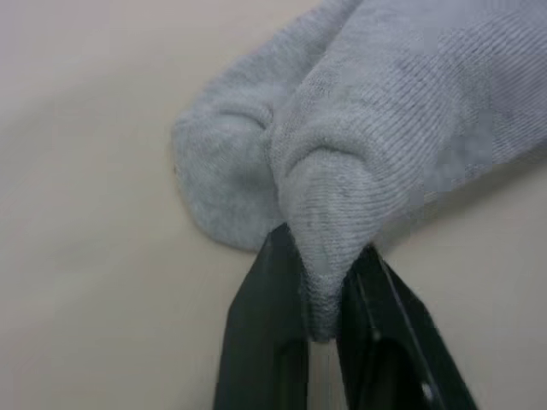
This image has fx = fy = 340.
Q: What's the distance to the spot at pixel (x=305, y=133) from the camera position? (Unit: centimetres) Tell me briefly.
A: Around 7.6 cm.
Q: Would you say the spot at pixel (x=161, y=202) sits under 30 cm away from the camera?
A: Yes
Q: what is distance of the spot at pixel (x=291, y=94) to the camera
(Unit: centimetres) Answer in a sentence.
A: The camera is 11.2 cm from the spot at pixel (x=291, y=94).
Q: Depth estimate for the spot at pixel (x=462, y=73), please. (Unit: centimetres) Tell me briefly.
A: 7.9 cm or so.
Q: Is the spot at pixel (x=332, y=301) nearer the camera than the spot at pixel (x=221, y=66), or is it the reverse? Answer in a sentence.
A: It's the spot at pixel (x=332, y=301).
